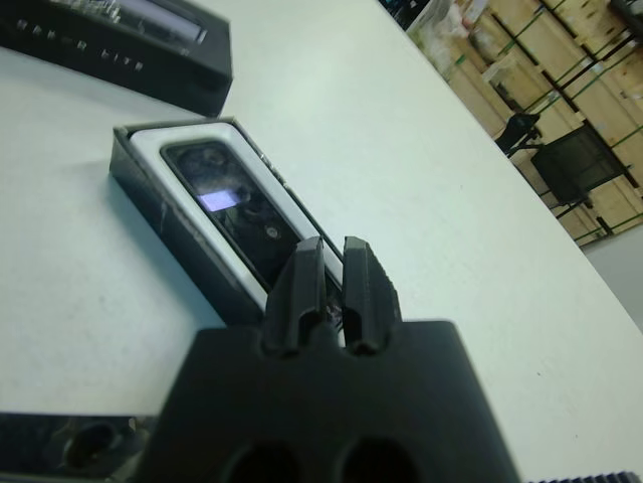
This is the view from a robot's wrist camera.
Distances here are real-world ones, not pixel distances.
[INFO] the point at (178, 341) / the point at (543, 154) distance: 251.8 cm
[INFO] the point at (198, 128) observed depth: 11.3 cm
[INFO] the point at (407, 77) observed depth: 40.1 cm
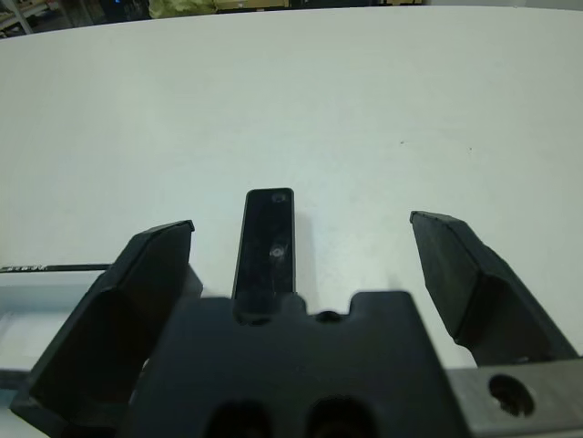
[INFO] the point at (155, 106) / the point at (394, 62) distance: 25.9 cm
[INFO] the point at (155, 106) observed depth: 26.4 cm
[INFO] the point at (448, 210) observed depth: 16.3 cm
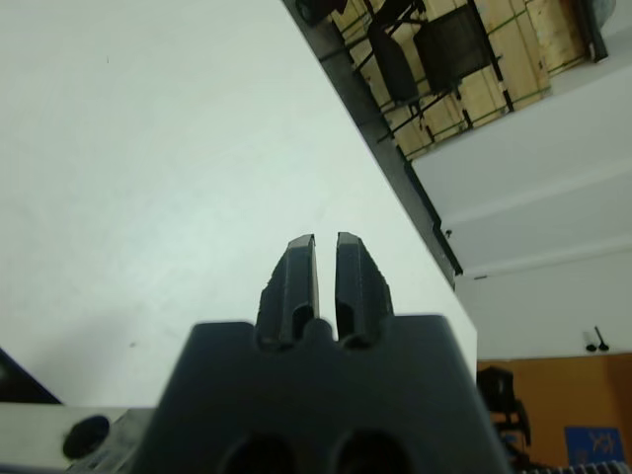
[INFO] the point at (219, 238) / the point at (591, 185) distance: 269.3 cm
[INFO] the point at (445, 259) observed depth: 278.1 cm
[INFO] the point at (591, 185) observed depth: 203.0 cm
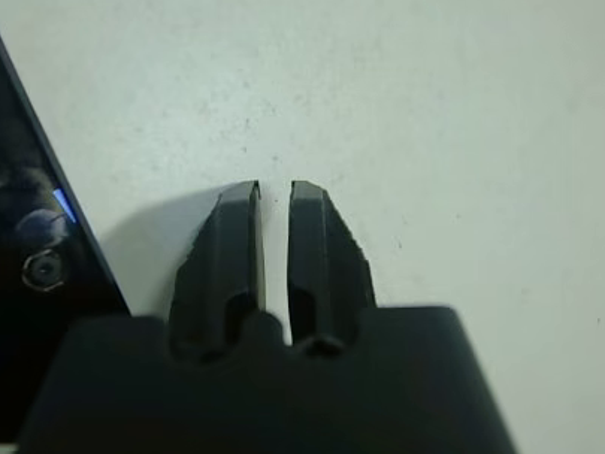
[INFO] the point at (18, 314) / the point at (165, 214) distance: 3.6 cm
[INFO] the point at (416, 257) observed depth: 16.9 cm
[INFO] the point at (200, 84) observed depth: 10.6 cm
